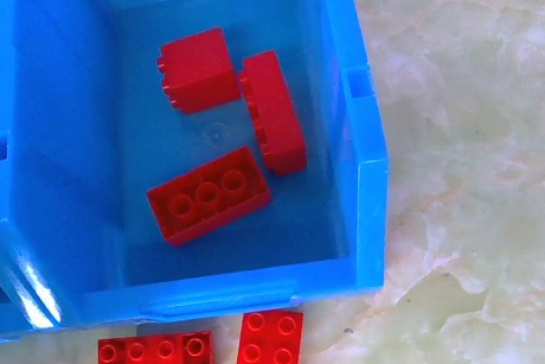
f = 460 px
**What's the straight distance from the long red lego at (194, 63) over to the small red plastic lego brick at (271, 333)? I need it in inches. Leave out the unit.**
6.3

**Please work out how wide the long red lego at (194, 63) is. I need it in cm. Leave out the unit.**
4.3

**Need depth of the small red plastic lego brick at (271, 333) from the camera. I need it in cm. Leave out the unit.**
24.0

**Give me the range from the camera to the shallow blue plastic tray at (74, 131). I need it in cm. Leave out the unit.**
23.7

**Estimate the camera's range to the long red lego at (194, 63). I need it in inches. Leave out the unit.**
10.6

